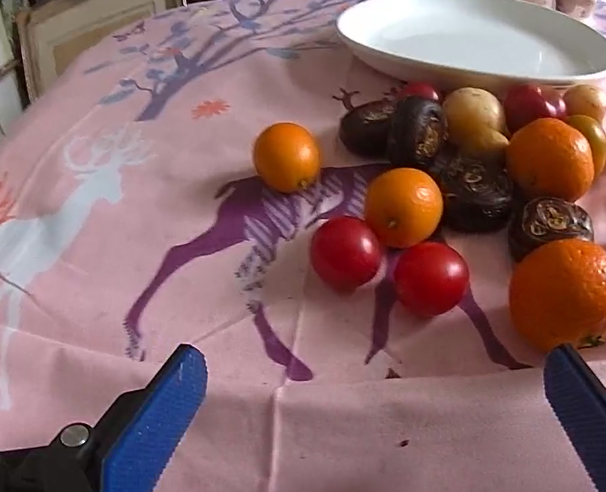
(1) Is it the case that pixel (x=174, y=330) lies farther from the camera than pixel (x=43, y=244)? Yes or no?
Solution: no
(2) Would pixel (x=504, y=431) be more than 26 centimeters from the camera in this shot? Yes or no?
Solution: no
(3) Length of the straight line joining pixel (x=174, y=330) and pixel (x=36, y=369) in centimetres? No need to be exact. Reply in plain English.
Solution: In the real scene, pixel (x=174, y=330) and pixel (x=36, y=369) are separated by 8 centimeters, point to point.
